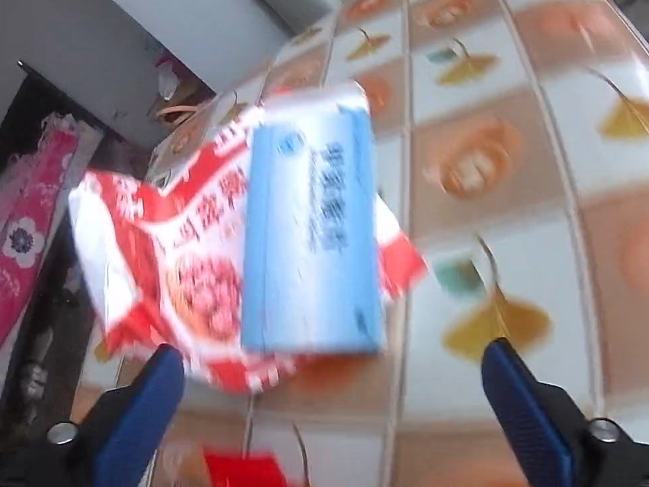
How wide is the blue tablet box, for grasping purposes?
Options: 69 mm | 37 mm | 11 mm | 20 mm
69 mm
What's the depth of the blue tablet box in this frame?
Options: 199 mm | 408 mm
199 mm
